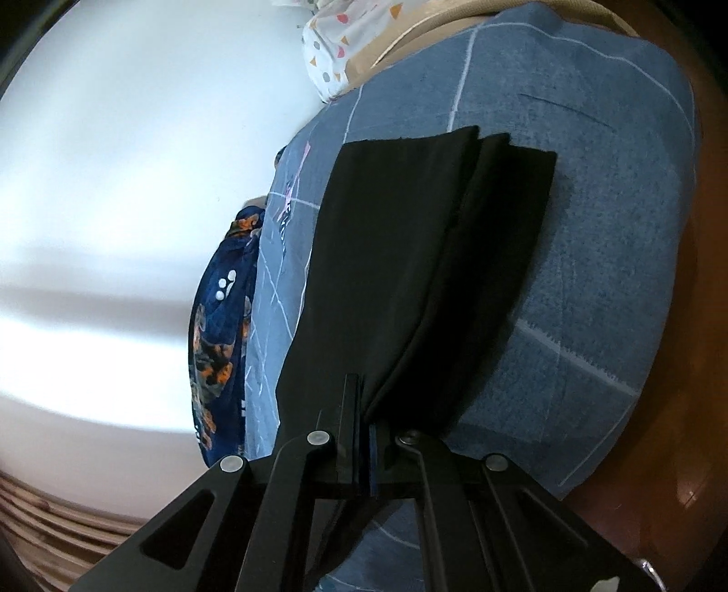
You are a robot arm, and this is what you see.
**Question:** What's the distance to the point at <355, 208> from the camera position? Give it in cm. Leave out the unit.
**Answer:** 14.7

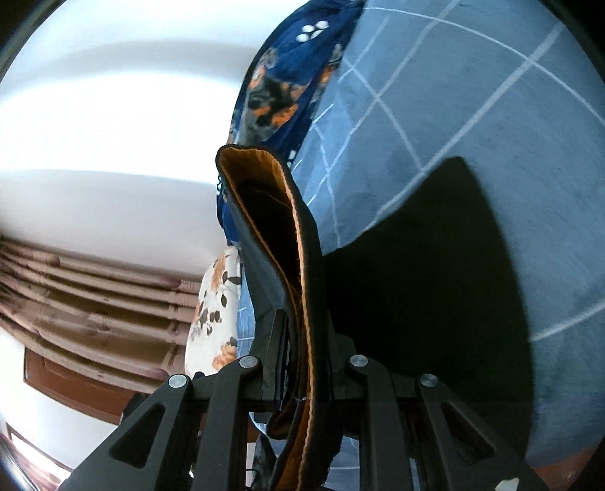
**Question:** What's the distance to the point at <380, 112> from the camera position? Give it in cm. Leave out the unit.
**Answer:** 19.8

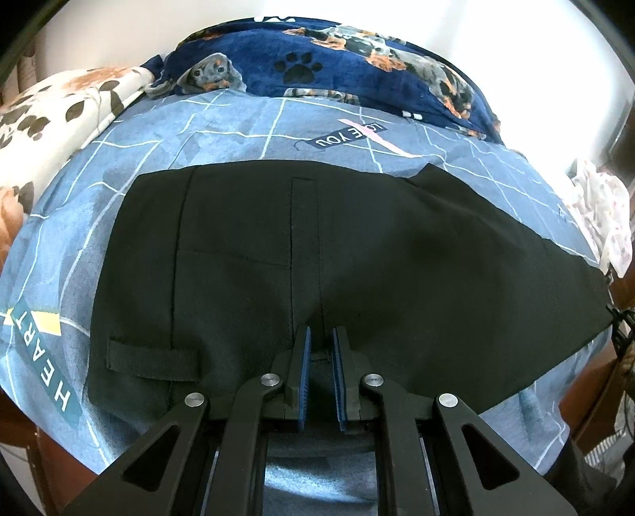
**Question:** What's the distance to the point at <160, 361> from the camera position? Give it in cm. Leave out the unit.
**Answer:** 8.9

